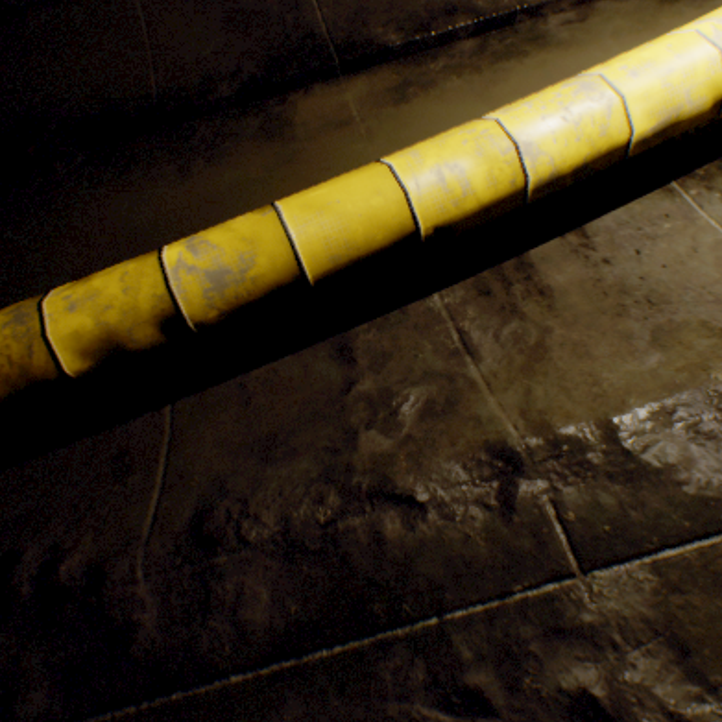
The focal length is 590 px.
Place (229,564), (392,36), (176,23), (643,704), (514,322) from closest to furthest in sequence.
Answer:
(643,704) → (229,564) → (514,322) → (392,36) → (176,23)

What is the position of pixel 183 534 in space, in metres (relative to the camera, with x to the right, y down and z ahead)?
(-0.57, 0.55, 1.96)

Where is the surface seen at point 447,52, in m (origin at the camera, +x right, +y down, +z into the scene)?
(0.58, -2.09, 3.79)

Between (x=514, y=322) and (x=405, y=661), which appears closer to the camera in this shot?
(x=405, y=661)

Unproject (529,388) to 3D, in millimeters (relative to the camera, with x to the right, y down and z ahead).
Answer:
(595, 88, 2162)

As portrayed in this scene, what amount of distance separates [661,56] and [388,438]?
76.4 inches

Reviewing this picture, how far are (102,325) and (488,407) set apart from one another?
4.72ft

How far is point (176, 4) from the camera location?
160 inches

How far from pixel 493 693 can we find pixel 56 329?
5.97 feet

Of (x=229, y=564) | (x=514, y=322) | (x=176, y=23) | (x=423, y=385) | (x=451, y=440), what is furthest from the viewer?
(x=176, y=23)

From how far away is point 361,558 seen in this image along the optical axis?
6.03ft

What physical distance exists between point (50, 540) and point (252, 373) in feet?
3.12

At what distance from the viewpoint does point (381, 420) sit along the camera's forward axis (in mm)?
2222

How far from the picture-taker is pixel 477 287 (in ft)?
8.67

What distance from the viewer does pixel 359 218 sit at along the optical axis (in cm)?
223

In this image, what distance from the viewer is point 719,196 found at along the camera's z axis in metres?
2.71

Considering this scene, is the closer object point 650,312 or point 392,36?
point 650,312

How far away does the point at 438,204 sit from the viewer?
227cm

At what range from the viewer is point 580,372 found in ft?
7.11

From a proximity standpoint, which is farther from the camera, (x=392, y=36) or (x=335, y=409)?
(x=392, y=36)

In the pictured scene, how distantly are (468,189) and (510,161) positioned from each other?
20cm

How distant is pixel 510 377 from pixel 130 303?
1.44 m

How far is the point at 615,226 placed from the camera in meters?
2.71
